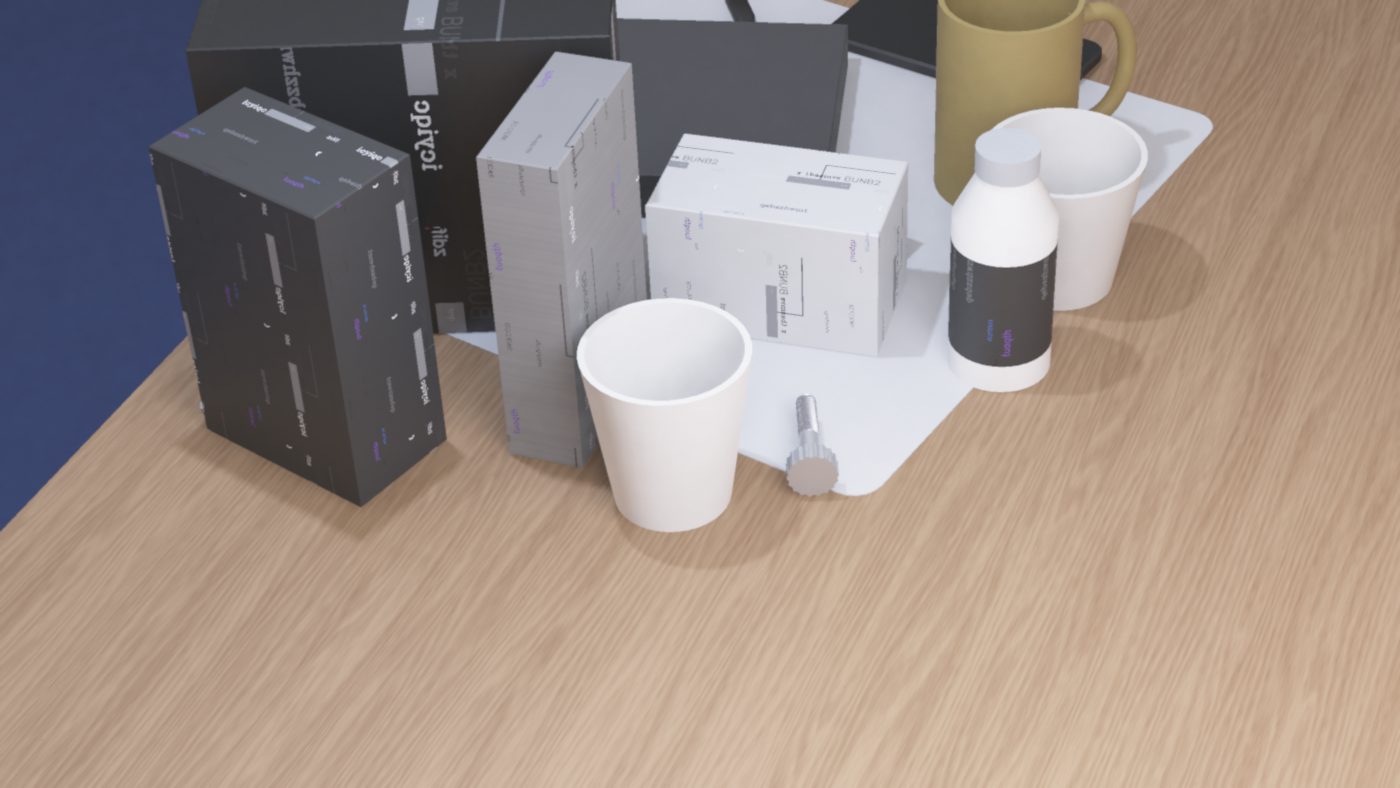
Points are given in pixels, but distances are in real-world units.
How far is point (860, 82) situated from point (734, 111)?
0.105m

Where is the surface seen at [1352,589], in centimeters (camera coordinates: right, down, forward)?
(28.4, 8.5, 109.3)

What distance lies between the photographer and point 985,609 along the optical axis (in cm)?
109.2

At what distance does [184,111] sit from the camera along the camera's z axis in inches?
118.38

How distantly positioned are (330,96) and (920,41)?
41.2 cm

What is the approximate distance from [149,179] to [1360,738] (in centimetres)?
211.2

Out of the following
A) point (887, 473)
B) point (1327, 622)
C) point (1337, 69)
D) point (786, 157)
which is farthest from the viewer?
point (1337, 69)

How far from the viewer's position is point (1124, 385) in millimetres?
1210

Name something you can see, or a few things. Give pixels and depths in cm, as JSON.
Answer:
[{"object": "bolt", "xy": [811, 456], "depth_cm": 114.0}]

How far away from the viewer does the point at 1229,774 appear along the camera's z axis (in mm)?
1012

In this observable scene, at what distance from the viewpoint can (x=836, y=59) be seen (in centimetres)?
140.0

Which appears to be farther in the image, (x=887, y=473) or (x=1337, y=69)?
(x=1337, y=69)

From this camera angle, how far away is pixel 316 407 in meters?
1.138

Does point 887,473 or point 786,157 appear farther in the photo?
point 786,157

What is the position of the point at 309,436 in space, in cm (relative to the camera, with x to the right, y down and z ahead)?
(-17.9, 2.0, 115.5)

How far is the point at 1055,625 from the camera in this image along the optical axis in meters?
1.083

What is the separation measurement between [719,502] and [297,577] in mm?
193

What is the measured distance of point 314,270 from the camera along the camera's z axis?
108.0 cm
